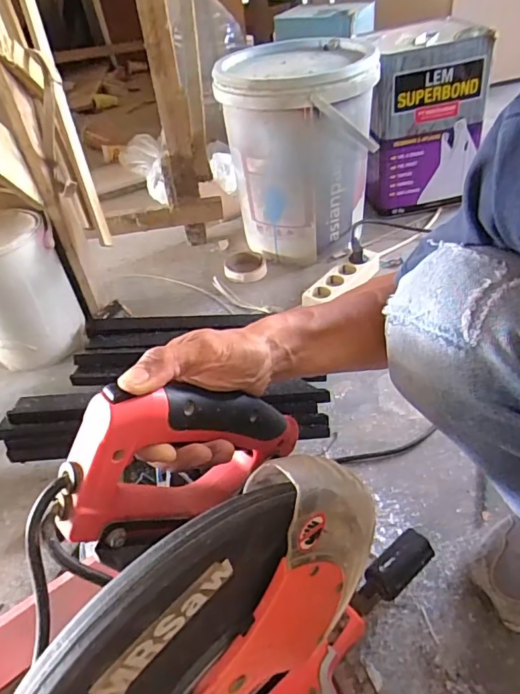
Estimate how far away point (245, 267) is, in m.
1.073
